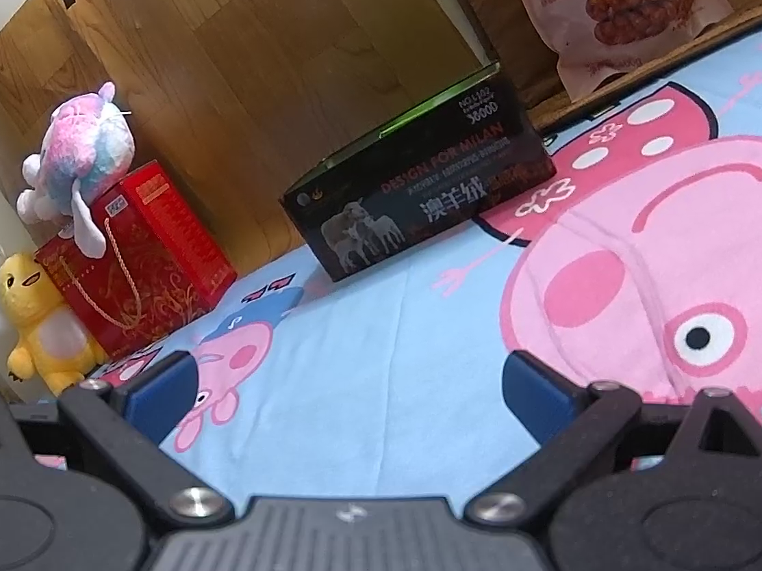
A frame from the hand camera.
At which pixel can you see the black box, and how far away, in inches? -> (423, 201), 15 in
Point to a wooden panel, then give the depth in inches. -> (238, 23), 22 in
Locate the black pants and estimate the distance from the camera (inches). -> I'd need a view that shows the black pants, and this one doesn't.
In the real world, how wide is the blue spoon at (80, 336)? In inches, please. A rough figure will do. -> I can't see the blue spoon here.
